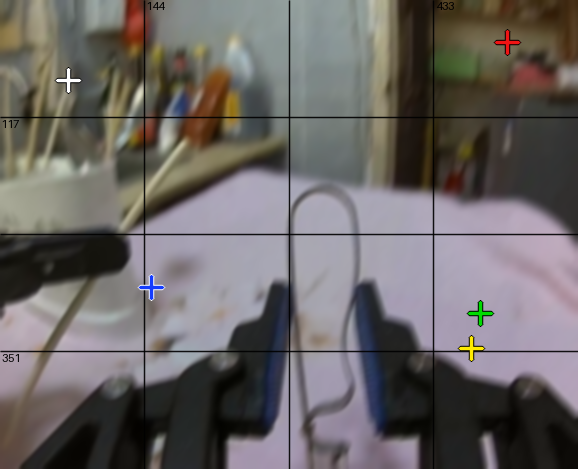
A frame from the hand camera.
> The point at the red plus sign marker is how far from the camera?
It's 146.5 cm away.
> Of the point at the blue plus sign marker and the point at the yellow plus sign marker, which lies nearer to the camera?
Looks like the point at the yellow plus sign marker.
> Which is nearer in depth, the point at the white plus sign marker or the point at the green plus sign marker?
I'd say the point at the green plus sign marker.
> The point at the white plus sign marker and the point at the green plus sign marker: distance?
Just about 97.8 cm.
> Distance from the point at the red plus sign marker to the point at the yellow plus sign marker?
Looks like 197.2 cm.
